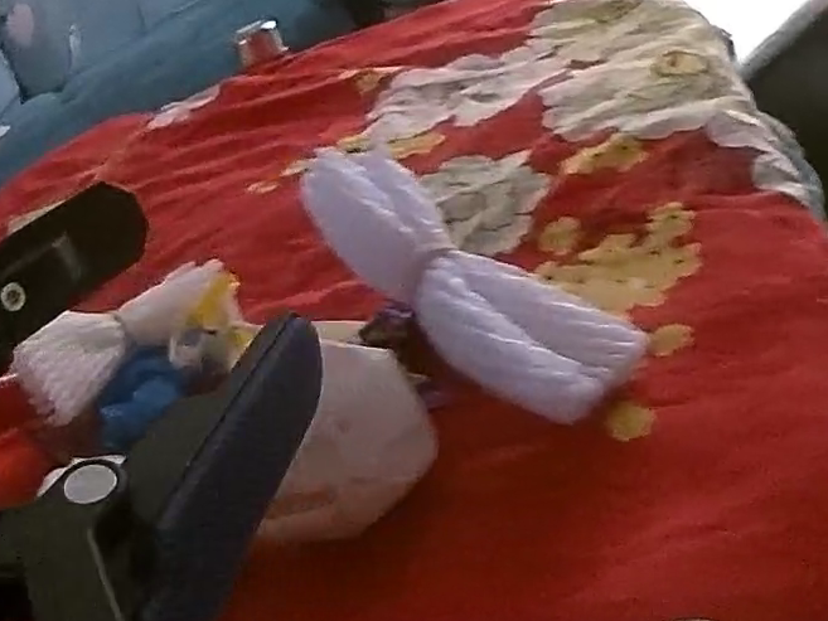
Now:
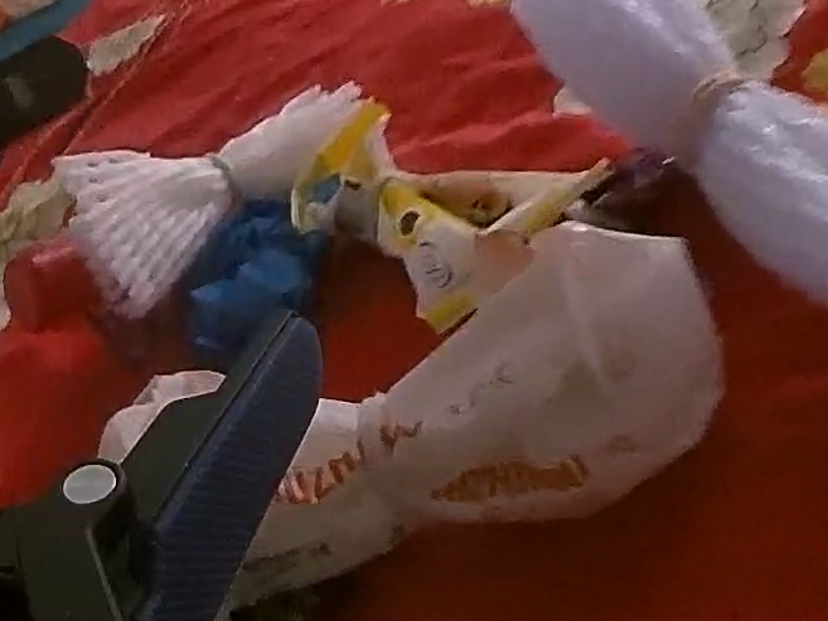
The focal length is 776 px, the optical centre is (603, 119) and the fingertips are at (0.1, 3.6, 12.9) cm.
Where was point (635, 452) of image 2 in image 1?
[365, 485]
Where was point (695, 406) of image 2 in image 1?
[408, 459]
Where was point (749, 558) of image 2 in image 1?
[451, 561]
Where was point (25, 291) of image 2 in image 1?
out of view
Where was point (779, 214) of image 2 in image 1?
[466, 339]
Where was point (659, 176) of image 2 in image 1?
[406, 319]
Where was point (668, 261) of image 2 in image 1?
[380, 362]
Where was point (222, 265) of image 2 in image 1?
[121, 391]
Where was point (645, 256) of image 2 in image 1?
[364, 359]
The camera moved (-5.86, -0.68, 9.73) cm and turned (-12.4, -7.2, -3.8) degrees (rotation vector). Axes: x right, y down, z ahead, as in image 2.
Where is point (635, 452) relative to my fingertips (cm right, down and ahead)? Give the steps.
Match in image 1: (365, 485)
Lens distortion: too large to triangulate
Depth by eye ≈ 14.7 cm
Right of the camera ≈ 0.7 cm
Down from the camera ≈ 6.8 cm
Offset = (right, down, depth) − fingertips = (0.7, 6.8, 14.7) − (0.1, 3.6, 12.9) = (0.6, 3.2, 1.8) cm
Is that point where the fingertips would close? no
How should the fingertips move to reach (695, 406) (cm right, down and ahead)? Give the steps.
Match in image 1: (408, 459)
Lens distortion: too large to triangulate
Depth by eye ≈ 15.6 cm
Right of the camera ≈ 2.0 cm
Down from the camera ≈ 6.1 cm
Offset = (right, down, depth) − fingertips = (2.0, 6.1, 15.6) − (0.1, 3.6, 12.9) = (1.9, 2.5, 2.7) cm
Is that point where the fingertips would close? no
